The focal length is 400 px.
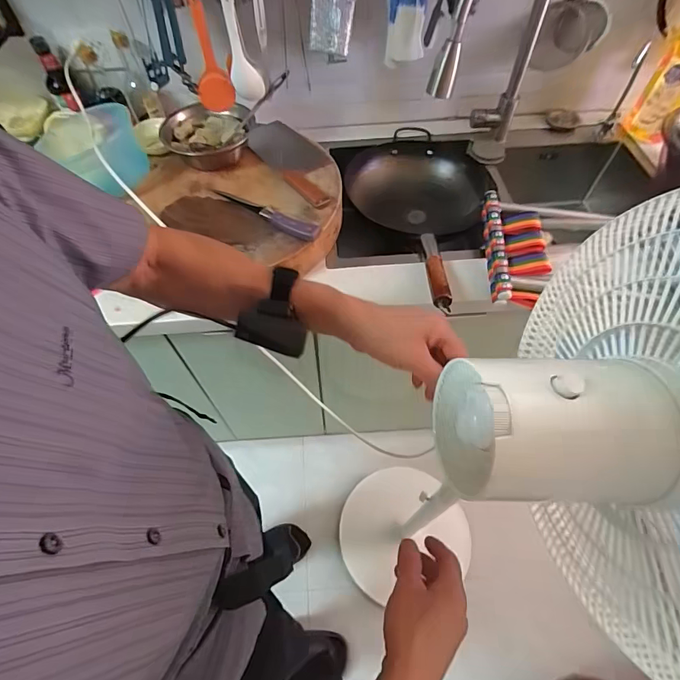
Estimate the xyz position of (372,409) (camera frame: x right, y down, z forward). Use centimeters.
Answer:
(11.6, 25.2, 146.6)

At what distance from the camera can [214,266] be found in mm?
402

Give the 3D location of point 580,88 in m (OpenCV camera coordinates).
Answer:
(0.608, -0.635, 1.023)

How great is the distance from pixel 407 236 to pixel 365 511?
2.937 feet

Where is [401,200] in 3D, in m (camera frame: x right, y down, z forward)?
(0.162, -0.371, 1.067)

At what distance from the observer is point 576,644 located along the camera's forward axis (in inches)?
40.63

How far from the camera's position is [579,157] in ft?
3.445

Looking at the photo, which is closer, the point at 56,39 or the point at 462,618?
the point at 462,618

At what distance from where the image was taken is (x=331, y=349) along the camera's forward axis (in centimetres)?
143.8

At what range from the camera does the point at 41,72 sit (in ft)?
2.854

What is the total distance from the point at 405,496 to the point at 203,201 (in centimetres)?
104.6

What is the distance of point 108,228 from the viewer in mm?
316

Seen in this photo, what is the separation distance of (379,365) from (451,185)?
2.119 feet

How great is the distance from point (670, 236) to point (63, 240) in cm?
48.8

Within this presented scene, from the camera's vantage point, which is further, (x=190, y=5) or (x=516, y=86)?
(x=516, y=86)

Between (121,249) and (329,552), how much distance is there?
1.159 metres

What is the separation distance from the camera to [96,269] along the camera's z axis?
0.314m

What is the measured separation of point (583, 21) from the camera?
874 mm

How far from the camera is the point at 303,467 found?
4.507 ft

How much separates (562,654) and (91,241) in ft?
4.450

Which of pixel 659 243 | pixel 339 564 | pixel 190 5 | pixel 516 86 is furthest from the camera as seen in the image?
pixel 339 564

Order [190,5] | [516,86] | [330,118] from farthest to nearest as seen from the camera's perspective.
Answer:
1. [330,118]
2. [516,86]
3. [190,5]

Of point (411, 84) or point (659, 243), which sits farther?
point (411, 84)
